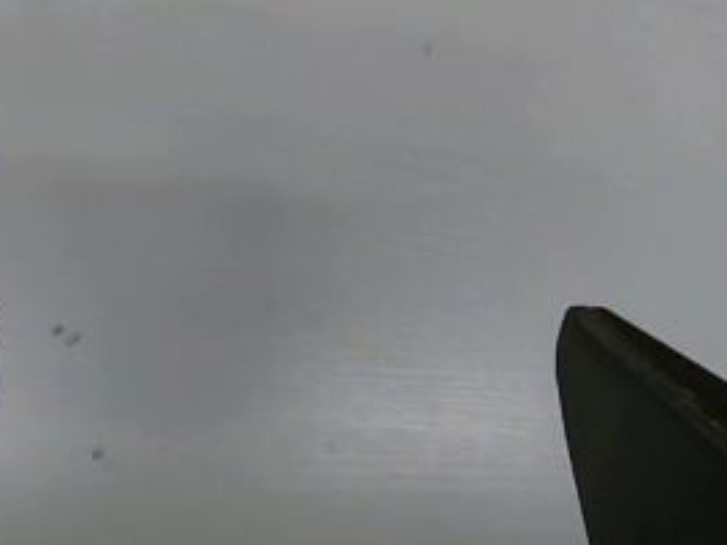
Determine whether the surface at [530, 253] is positioned at a distance of less than 0.2 m from the camera.
A) No
B) Yes
A
Determine whether the surface at [427, 98] is positioned at a distance of less than 0.5 m from the camera.
A) No
B) Yes
B
Determine whether the surface at [9, 174] is positioned at a distance of less than 0.4 m from the camera.
A) Yes
B) No
A
Determine whether the surface at [611, 356] is positioned at a distance of less than 0.31 m from the camera.
A) Yes
B) No
A
Determine whether the surface at [486, 397] is positioned at a distance of less than 0.7 m from the camera.
A) No
B) Yes
B
Determine whether the surface at [199, 61] is positioned at a distance of less than 0.4 m from the camera.
A) Yes
B) No
A
Is the surface at [269, 85] more than 0.53 m from where the picture was taken?
A) Yes
B) No
B
What is the direct line distance between the surface at [199, 61] and the surface at [427, 98]?
A) 0.03 m
B) 0.16 m
C) 0.07 m
D) 0.02 m
C
